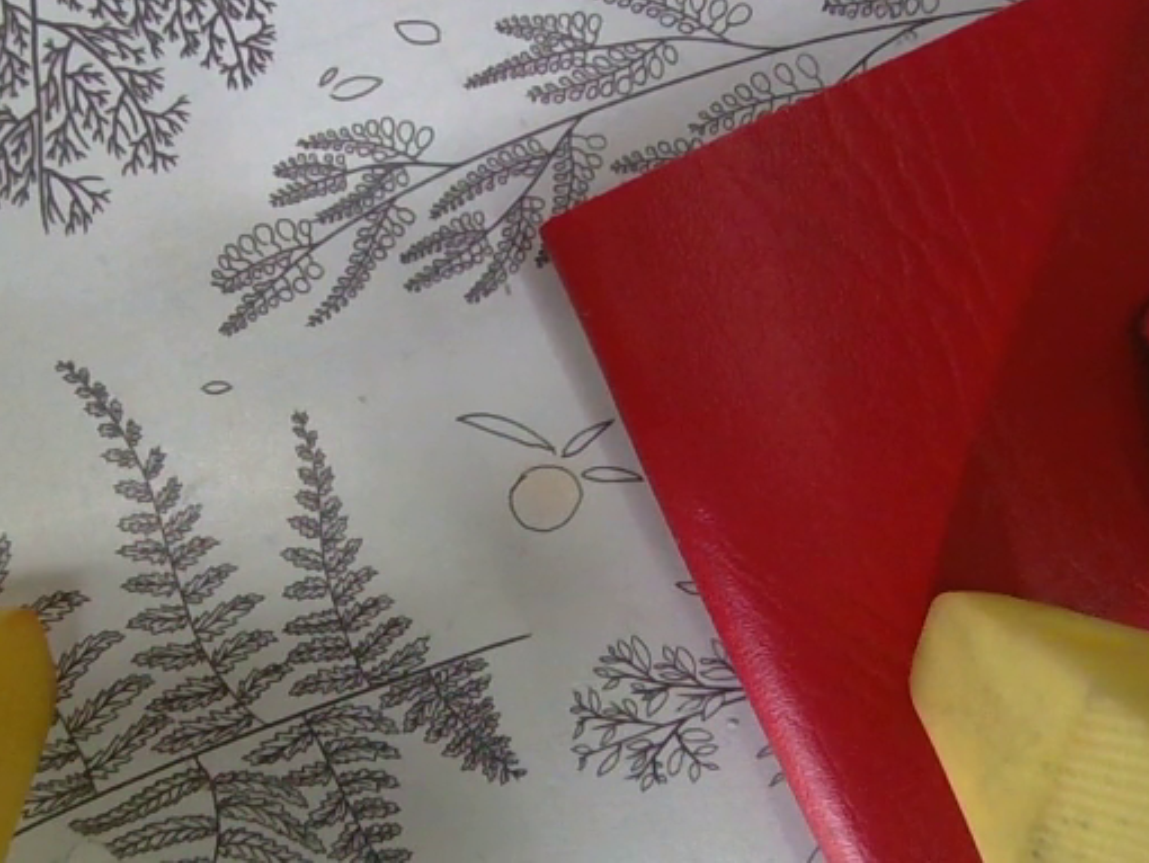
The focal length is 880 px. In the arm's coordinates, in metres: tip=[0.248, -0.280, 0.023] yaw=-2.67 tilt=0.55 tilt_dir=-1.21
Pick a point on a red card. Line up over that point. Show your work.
Red card: at (864, 312)
Going straight down, the gripper lands at: (481, 623)
Gap right in the picture ≈ 0.041 m
Gap up in the picture ≈ 0.035 m
Picture right, in the arm's axes = (cos(yaw), sin(yaw)) = (cos(-2.67), sin(-2.67)) = (-0.891, -0.454)
Picture up, in the arm's axes = (-sin(yaw), cos(yaw)) = (0.454, -0.891)
Move = gap right * picture right + gap up * picture up = 0.041 * (-0.891, -0.454) + 0.035 * (0.454, -0.891) = (-0.021, -0.050) m
Target = tip + move = (0.248, -0.280) + (-0.021, -0.050) = (0.227, -0.330) m
Distance to move = sqrt((-0.021)^2 + (-0.050)^2) = 0.054 m
Lined up to begin with (within 0.02 m)? 0.054 >= 0.02, so no
